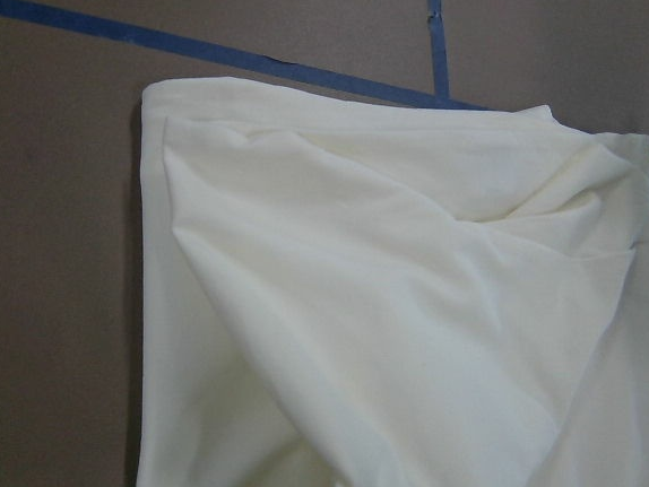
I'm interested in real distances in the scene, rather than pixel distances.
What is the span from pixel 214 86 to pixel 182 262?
8.2 centimetres

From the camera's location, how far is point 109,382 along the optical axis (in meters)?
0.199

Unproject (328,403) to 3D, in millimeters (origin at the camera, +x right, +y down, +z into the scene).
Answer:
(1, 51, 165)

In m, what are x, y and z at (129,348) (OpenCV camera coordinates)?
(-0.077, 0.041, 0.205)

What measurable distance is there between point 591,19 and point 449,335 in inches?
10.29

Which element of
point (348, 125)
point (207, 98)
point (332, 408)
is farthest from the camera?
point (348, 125)

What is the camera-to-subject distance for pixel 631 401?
0.939 ft

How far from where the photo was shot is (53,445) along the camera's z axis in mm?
188

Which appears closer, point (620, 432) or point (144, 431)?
point (144, 431)

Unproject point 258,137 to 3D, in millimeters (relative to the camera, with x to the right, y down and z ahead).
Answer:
(-29, -47, 234)

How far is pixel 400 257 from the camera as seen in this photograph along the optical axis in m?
0.249

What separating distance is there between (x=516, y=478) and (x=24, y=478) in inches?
8.05

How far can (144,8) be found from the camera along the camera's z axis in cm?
24.2

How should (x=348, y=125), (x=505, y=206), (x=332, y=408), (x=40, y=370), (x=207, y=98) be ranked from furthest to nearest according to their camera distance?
(x=505, y=206) > (x=348, y=125) > (x=207, y=98) > (x=40, y=370) > (x=332, y=408)

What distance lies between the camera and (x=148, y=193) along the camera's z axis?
0.215 m

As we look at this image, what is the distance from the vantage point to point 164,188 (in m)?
0.216

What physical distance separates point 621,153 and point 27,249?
332 mm

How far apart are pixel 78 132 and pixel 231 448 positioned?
0.143 metres

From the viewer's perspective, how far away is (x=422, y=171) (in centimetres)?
26.8

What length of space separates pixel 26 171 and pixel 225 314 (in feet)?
0.326

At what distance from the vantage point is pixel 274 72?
0.258 metres

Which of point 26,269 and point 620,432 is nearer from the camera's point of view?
point 26,269

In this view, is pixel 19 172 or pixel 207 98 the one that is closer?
pixel 19 172
